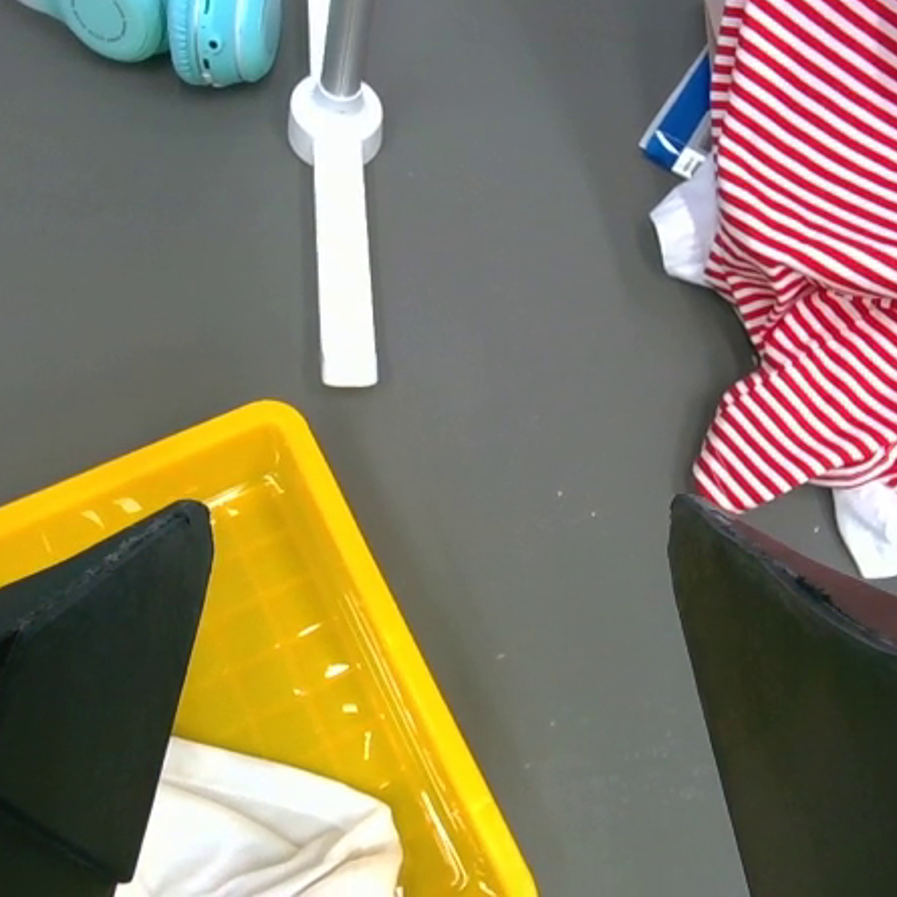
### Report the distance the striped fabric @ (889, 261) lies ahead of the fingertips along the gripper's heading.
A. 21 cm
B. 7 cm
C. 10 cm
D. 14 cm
A.

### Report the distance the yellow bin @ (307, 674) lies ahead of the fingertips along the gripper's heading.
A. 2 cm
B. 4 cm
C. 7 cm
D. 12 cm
C.

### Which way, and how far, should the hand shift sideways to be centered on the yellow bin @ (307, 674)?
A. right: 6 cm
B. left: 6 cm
B.

